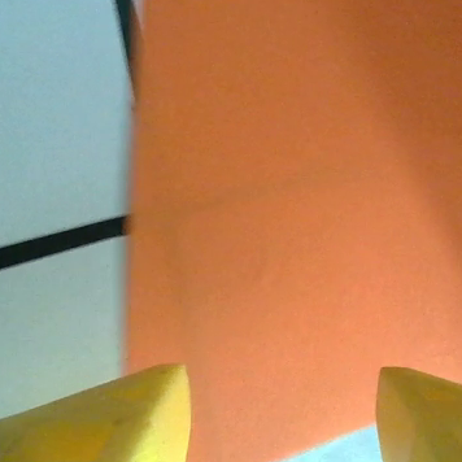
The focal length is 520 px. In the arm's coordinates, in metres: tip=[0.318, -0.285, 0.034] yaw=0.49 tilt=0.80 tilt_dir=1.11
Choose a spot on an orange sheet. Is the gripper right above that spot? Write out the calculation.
Orange sheet: at (338, 219)
Where the gripper would land: (203, 354)
Offset right in the picture ≈ 0.038 m
Offset up in the picture ≈ 0.029 m
Picture right, in the arm's axes = (cos(yaw), sin(yaw)) = (cos(0.49), sin(0.49)) = (0.882, 0.471)
Picture up, in the arm's axes = (-sin(yaw), cos(yaw)) = (-0.471, 0.882)
Move = offset right × picture right + offset up × picture up = 0.038 × (0.882, 0.471) + 0.029 × (-0.471, 0.882) = (0.020, 0.043) m
Goal = tip + move = (0.318, -0.285) + (0.020, 0.043) = (0.338, -0.242) m
Length of the move = √(0.020² + 0.043²) = 0.047 m
Lined up (within 0.02 m)? 0.047 ≥ 0.02, so no
